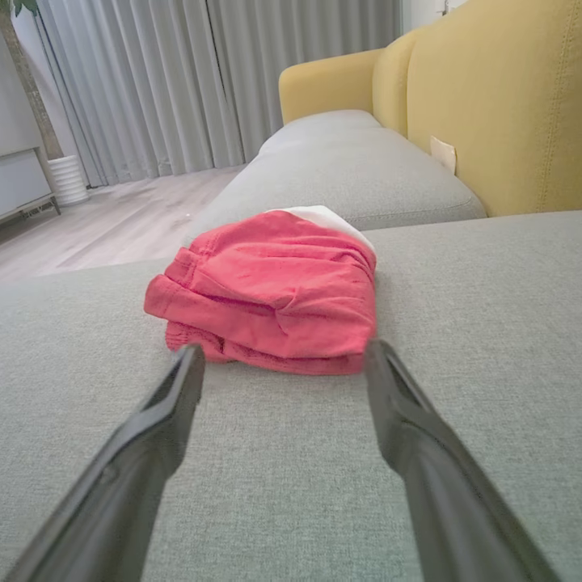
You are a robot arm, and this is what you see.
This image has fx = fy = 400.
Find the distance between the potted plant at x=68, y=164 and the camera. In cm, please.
Depth: 320 centimetres.
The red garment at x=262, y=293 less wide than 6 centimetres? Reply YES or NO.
NO
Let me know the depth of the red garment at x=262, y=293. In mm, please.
238 millimetres or so.
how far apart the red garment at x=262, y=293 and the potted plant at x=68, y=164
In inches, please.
About 143 inches, straight-line.
